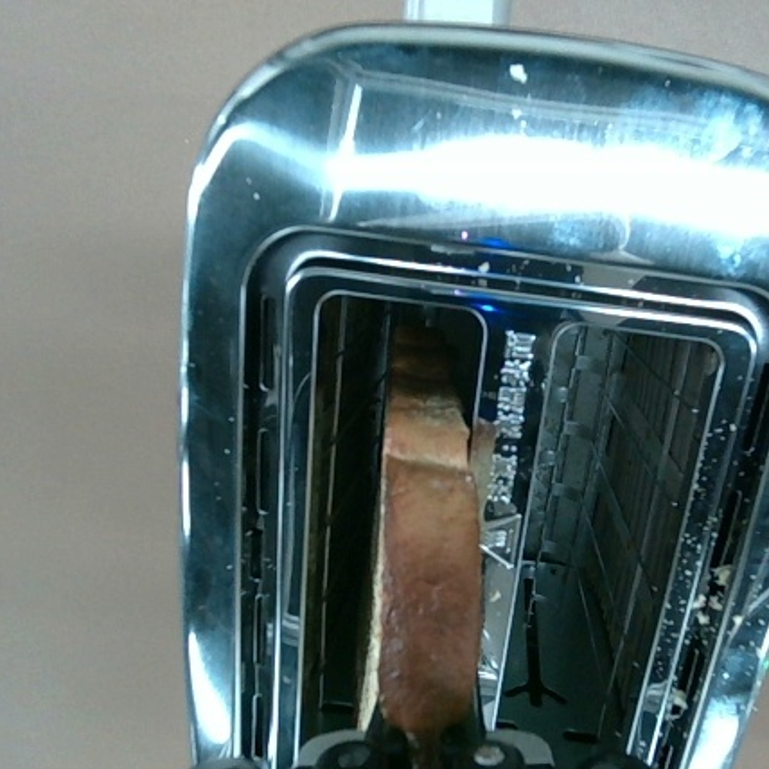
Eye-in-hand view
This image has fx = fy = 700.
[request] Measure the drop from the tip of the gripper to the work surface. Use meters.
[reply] The tips are 0.196 meters up.
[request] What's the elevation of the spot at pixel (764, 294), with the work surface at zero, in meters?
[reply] It's 0.184 meters up.
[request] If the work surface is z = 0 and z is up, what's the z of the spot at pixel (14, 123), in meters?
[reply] Its height is 0.000 meters.
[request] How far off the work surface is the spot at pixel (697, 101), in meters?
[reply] It's 0.183 meters up.
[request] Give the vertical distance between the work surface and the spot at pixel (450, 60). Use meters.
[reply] It's 0.184 meters up.
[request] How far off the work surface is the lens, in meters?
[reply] It's 0.331 meters up.
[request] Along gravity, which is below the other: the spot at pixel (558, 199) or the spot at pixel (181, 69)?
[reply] The spot at pixel (181, 69) is lower.
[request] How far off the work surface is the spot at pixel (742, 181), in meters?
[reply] Its height is 0.184 meters.
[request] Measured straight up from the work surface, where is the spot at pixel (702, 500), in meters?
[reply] It's 0.182 meters up.
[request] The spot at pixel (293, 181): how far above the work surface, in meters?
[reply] Its height is 0.185 meters.
